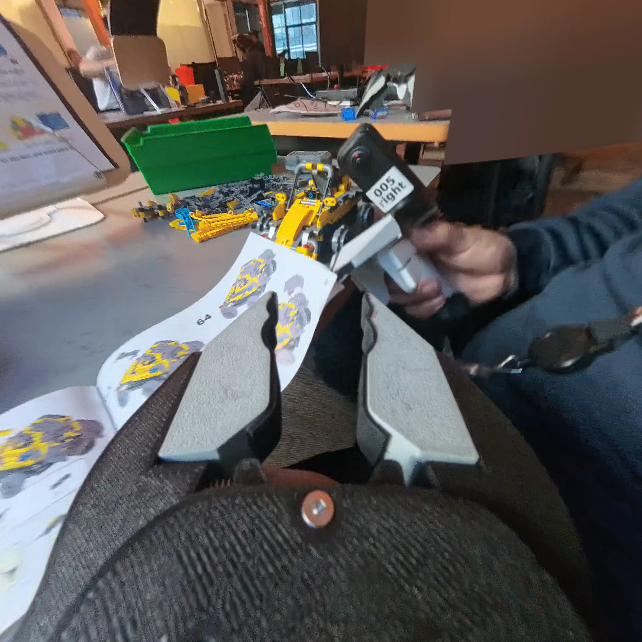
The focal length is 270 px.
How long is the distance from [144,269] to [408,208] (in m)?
0.330

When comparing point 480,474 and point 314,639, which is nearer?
point 314,639

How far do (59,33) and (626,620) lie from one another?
835.8 cm

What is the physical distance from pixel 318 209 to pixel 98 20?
7.049 metres

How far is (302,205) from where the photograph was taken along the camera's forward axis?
33.6 cm

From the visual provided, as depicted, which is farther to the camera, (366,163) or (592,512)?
(366,163)

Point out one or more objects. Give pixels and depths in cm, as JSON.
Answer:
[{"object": "table", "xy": [87, 278], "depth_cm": 34.0}, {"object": "instruction booklet", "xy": [249, 281], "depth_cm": 28.3}]

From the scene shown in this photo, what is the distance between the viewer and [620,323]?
0.147 m

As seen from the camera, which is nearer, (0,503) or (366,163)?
(0,503)

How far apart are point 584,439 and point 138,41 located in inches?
95.66

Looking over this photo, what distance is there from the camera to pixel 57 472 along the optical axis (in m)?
0.159

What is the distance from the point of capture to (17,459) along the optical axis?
0.538 ft

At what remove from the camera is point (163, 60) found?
1.675 meters

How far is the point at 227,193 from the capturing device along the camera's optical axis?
52.5 cm

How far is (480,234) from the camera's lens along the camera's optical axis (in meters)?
0.238

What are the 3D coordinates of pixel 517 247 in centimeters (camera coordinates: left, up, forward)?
(-18.8, 7.0, 25.8)

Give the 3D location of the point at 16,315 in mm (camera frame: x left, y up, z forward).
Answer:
(327, 6, 289)

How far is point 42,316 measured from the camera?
285mm
